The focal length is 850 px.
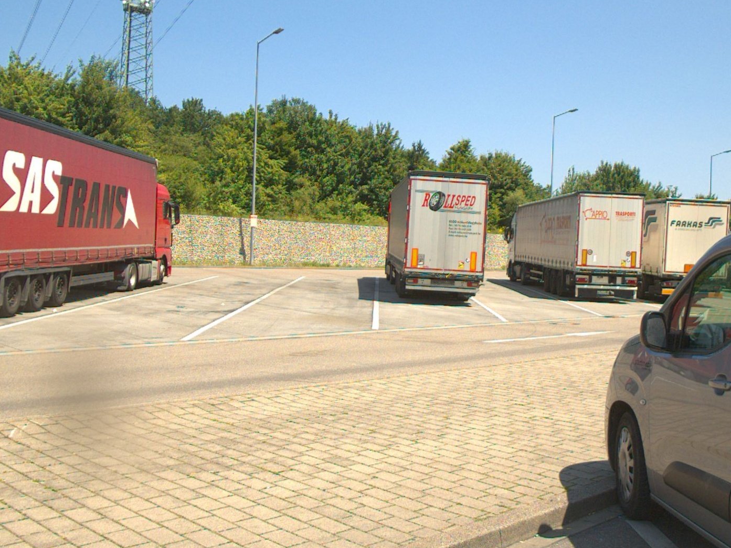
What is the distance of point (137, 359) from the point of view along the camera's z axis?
1257 cm

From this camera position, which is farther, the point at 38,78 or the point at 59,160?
the point at 38,78

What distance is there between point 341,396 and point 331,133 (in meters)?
50.2

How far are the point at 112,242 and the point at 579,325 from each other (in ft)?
42.4

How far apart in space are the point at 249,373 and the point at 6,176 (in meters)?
8.80

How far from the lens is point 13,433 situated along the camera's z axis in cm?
648

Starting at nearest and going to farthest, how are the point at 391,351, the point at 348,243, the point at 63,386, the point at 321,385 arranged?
the point at 321,385
the point at 63,386
the point at 391,351
the point at 348,243

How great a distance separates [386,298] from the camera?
93.3ft

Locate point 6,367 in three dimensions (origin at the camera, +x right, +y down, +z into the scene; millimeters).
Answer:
(-4790, 1188, 11493)

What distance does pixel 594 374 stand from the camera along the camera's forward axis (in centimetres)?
1058

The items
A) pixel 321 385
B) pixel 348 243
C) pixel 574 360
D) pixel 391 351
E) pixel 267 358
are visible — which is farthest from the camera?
pixel 348 243

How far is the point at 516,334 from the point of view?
704 inches

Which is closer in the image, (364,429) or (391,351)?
(364,429)

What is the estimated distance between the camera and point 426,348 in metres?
14.6

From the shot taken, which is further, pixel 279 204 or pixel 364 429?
pixel 279 204

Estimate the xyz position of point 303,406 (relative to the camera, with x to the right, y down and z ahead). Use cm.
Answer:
(-58, 119, 800)

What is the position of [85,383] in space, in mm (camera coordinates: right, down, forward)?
(-3285, 1222, 10078)

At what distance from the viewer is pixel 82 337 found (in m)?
15.4

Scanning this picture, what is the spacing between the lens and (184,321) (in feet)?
61.2

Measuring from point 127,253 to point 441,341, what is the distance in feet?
41.7

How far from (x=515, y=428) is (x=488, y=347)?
7.61 metres

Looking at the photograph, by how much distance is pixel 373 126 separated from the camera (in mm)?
63745

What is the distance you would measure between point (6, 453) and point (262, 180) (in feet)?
156
